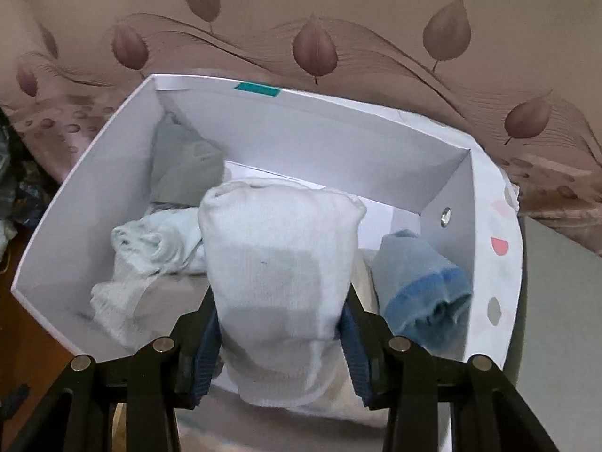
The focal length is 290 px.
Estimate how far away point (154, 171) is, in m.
0.263
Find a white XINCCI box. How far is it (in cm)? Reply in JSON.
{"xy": [447, 157], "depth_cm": 20.5}
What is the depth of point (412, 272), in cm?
15.5
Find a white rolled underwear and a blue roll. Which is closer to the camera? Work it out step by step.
White rolled underwear: at (278, 267), depth ≈ 9.7 cm
Blue roll: at (422, 290), depth ≈ 14.4 cm
Comparison: 9.7 < 14.4
Closer: white rolled underwear
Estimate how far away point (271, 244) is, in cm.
9.6
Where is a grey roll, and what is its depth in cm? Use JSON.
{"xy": [186, 168], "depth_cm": 26.1}
